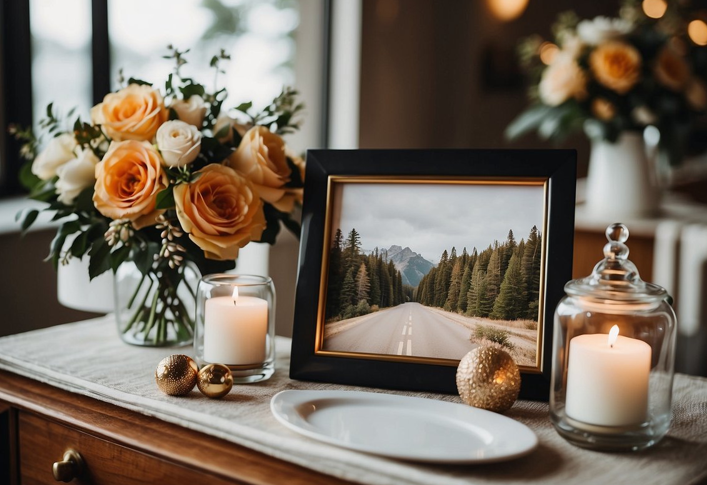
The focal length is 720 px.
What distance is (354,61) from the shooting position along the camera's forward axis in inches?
95.6

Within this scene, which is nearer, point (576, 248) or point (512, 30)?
point (576, 248)

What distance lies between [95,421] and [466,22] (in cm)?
263

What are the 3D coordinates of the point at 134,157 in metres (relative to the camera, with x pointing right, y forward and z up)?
(-0.29, 0.95, 0.11)

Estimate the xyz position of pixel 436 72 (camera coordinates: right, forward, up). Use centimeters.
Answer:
(33, 290, 68)

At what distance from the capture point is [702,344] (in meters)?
2.79

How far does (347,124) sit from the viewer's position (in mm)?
2456

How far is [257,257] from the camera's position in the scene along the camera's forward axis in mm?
2211

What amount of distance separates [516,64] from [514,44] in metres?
0.10

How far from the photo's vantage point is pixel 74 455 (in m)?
0.91

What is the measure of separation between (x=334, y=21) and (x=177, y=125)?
5.40 feet

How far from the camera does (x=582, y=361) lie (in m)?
0.73

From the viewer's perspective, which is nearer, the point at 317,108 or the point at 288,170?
the point at 288,170

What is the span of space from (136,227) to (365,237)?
307 mm

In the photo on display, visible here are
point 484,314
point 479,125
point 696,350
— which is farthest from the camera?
point 479,125

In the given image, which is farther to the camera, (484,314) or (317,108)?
(317,108)

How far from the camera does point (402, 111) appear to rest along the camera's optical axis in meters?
2.67

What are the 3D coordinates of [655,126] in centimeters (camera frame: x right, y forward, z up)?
(100, 240, 39)

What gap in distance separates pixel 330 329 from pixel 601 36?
1.66 m

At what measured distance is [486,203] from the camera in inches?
35.2

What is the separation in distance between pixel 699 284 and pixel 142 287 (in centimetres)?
202

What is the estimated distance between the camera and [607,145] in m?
2.32

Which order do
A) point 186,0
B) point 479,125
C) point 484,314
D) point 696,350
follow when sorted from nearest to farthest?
point 484,314, point 186,0, point 696,350, point 479,125
